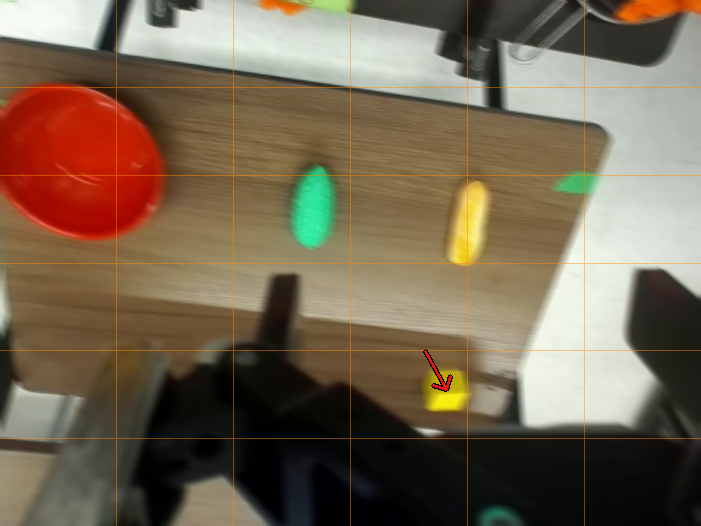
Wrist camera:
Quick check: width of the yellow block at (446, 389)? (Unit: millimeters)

58 mm

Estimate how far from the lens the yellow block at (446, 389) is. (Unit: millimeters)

782 mm

